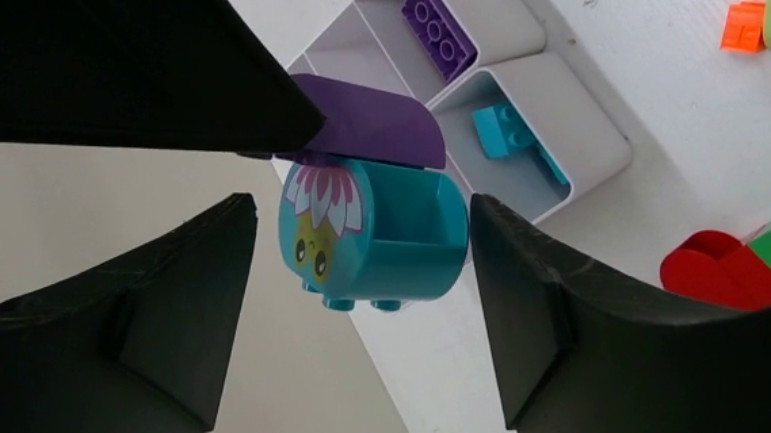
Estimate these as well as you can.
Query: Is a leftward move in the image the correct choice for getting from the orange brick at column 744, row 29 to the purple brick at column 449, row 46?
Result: yes
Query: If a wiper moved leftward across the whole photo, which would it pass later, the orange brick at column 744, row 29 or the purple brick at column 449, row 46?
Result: the purple brick
